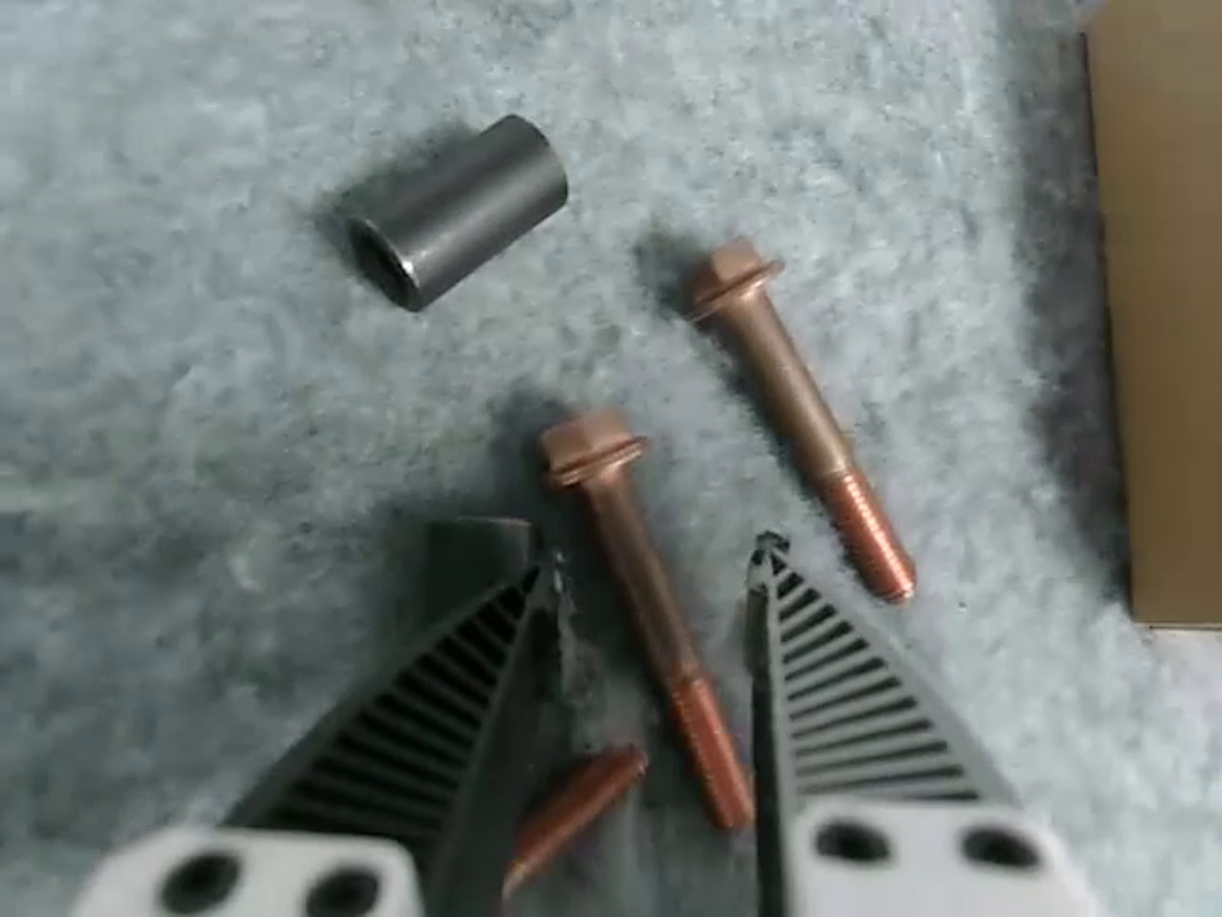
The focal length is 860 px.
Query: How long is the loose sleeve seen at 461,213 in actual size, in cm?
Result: Roughly 3.7 cm
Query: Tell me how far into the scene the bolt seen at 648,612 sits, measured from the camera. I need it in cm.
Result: Roughly 14.2 cm
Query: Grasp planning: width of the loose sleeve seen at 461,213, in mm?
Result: Roughly 19 mm
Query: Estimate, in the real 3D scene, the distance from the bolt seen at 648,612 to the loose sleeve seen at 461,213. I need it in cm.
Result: Roughly 7.1 cm
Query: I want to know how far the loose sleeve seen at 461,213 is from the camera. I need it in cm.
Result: Roughly 13.7 cm
